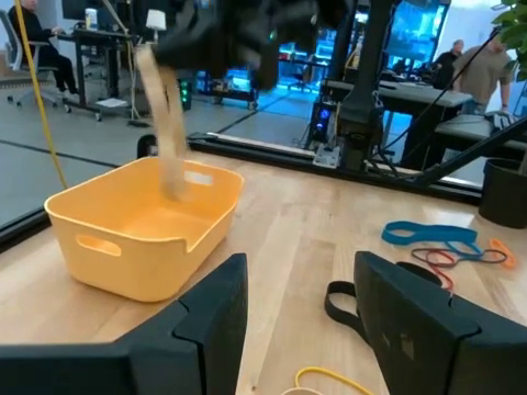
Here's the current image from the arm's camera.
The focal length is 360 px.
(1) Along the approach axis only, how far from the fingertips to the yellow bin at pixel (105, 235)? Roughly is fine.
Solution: 17 centimeters in the pointing direction.
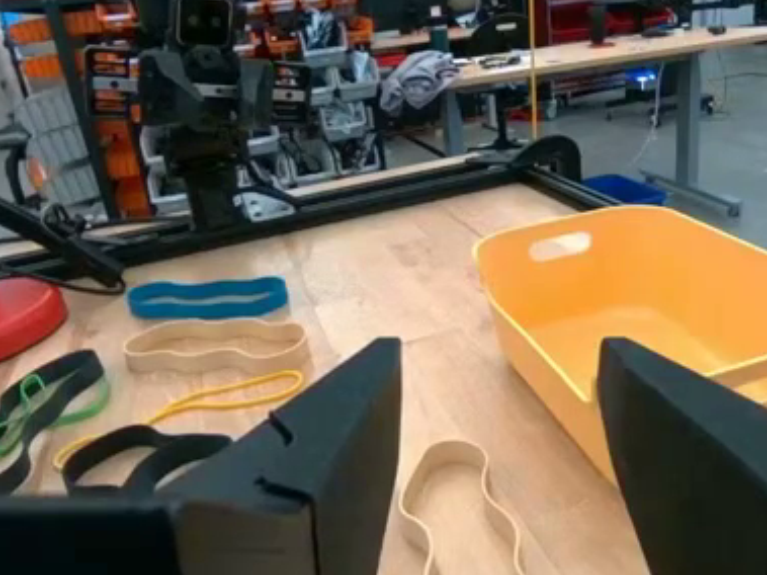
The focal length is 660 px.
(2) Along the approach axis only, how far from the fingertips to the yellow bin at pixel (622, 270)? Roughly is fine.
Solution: 33 centimeters in the pointing direction.
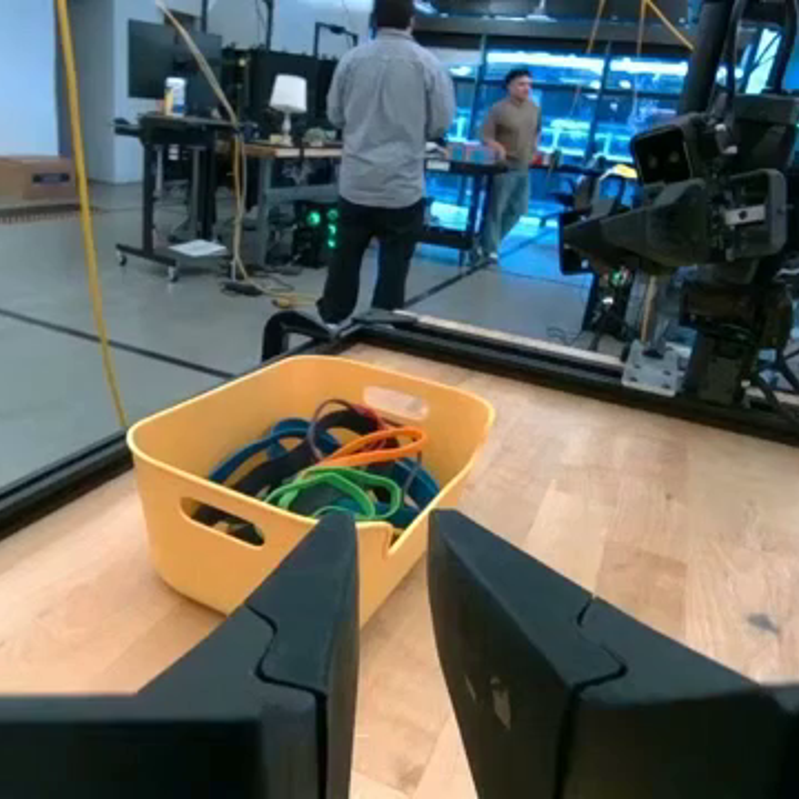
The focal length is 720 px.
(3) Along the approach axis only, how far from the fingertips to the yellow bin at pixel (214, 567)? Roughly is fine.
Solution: 19 centimeters in the pointing direction.
